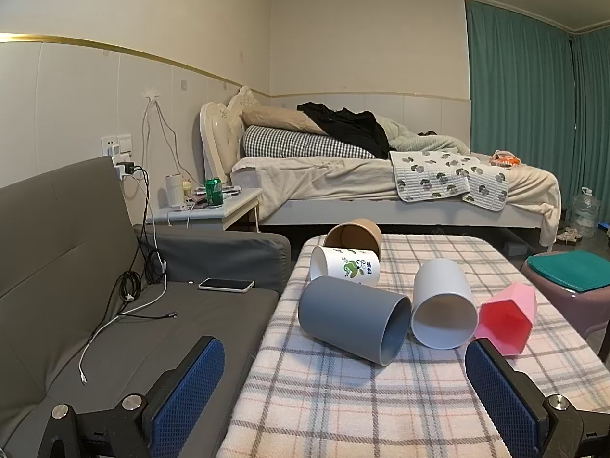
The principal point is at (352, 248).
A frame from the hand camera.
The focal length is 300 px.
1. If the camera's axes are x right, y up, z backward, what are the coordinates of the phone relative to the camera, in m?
(-0.390, -0.083, -0.838)
